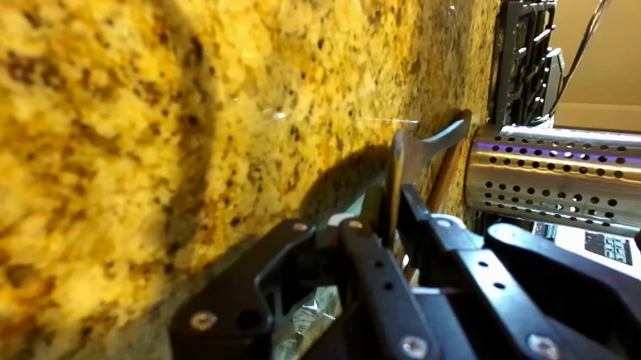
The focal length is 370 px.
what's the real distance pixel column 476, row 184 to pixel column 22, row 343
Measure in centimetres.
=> 45.8 centimetres
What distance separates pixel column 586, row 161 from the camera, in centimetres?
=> 39.8 centimetres
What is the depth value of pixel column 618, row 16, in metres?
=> 2.405 metres
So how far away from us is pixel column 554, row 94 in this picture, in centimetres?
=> 119.7 centimetres
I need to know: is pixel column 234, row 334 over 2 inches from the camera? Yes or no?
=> yes
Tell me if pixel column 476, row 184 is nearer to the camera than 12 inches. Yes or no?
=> no
